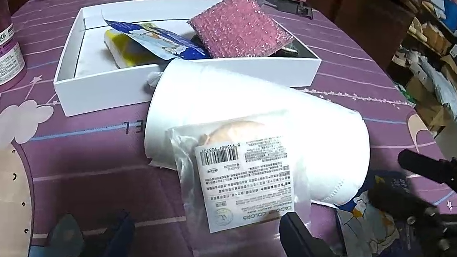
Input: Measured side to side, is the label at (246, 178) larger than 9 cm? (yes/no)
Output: No
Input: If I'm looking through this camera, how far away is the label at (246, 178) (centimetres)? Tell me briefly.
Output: The depth of the label at (246, 178) is 12.2 cm.
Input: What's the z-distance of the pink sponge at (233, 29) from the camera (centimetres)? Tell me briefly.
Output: The camera is separated from the pink sponge at (233, 29) by 21.9 cm.
